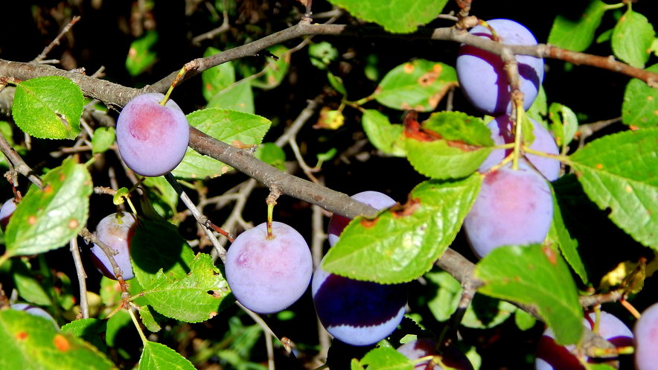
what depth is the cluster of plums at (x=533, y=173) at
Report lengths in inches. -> I'd say 8.1 in.
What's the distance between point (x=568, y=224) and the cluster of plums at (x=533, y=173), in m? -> I get 0.034 m.
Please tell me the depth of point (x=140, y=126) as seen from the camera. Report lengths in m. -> Point (x=140, y=126) sits about 0.221 m away.
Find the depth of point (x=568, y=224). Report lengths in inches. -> Point (x=568, y=224) sits about 9.0 in away.
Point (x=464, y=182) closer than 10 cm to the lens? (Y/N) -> N
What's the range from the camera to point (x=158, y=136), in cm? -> That's 22.1 cm.
